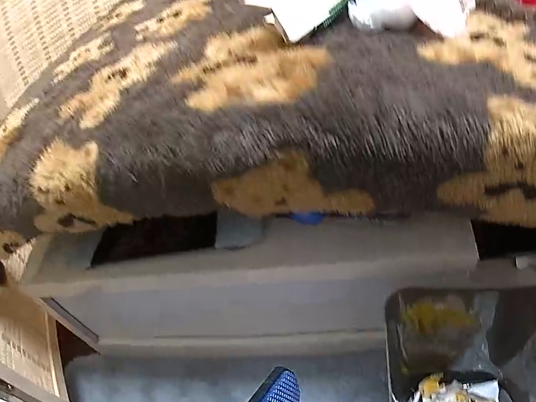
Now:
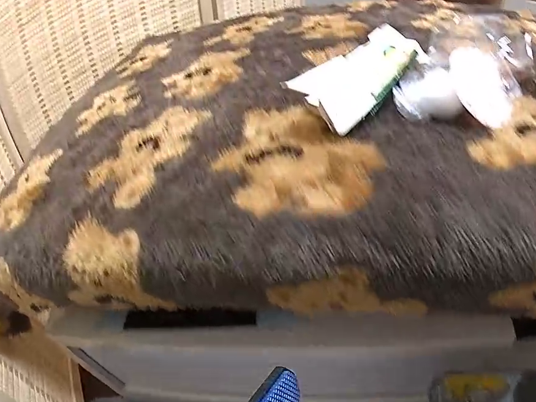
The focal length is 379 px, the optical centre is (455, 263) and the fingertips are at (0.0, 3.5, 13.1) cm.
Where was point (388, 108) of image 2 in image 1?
[342, 22]
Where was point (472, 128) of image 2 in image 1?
[425, 36]
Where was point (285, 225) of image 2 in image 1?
[230, 115]
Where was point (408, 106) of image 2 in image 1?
[361, 17]
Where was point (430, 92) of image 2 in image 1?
[384, 4]
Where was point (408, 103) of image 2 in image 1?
[361, 15]
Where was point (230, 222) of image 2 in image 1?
[180, 119]
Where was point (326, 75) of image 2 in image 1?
out of view
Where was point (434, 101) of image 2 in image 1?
[388, 12]
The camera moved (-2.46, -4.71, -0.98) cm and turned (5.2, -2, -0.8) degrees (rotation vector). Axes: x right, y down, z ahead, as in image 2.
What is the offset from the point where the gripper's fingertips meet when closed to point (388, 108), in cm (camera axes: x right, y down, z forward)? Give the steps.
Match in image 1: (342, 22)
Lens distortion: too large to triangulate
Depth ≈ 27.5 cm
Right of the camera ≈ -5.2 cm
Down from the camera ≈ -12.0 cm
From the fingertips = (right, down, depth) - fingertips = (-5.2, -12.0, 27.5) - (0.0, 3.5, 13.1) = (-5.2, -15.5, 14.4) cm
If I closed now, would that point be between the fingertips? no
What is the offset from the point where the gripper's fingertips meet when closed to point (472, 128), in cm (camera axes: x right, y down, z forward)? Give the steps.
Match in image 1: (425, 36)
Lens distortion: too large to triangulate
Depth ≈ 27.1 cm
Right of the camera ≈ 1.3 cm
Down from the camera ≈ -10.1 cm
From the fingertips = (right, down, depth) - fingertips = (1.3, -10.1, 27.1) - (0.0, 3.5, 13.1) = (1.3, -13.6, 14.0) cm
If I closed now, would that point be between the fingertips? no
